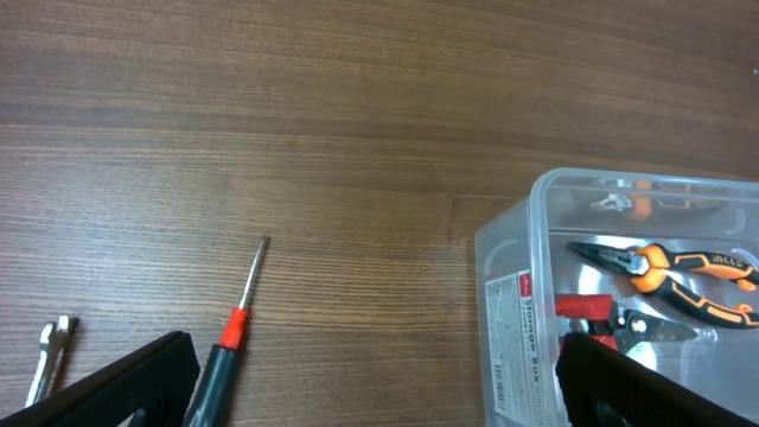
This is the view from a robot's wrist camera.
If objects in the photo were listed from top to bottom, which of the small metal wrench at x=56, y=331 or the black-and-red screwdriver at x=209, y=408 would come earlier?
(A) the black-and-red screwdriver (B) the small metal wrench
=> B
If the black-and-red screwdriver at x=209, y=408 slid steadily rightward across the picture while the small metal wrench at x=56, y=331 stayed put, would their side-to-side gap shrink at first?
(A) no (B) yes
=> A
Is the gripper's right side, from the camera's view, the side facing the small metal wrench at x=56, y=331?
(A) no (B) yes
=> A
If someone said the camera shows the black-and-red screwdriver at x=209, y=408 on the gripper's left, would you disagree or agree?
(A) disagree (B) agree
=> B
